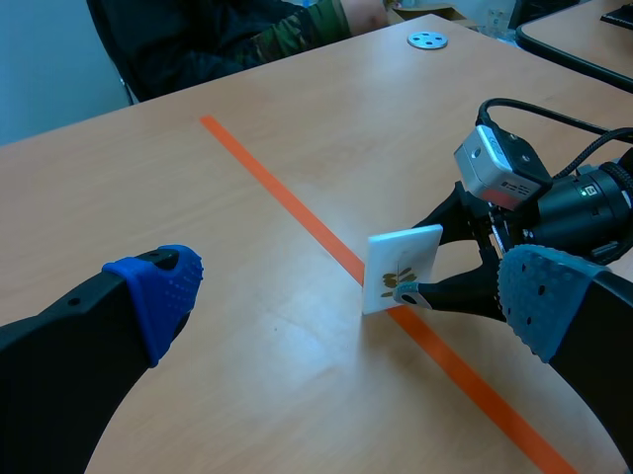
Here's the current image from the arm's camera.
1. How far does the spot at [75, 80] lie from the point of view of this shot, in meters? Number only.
0.931
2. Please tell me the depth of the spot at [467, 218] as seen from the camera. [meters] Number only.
0.311
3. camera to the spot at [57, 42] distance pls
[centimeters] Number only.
86.4
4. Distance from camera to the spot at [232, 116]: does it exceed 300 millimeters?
Yes.
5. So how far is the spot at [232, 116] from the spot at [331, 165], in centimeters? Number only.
17.5
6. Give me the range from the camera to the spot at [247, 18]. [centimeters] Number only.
79.5
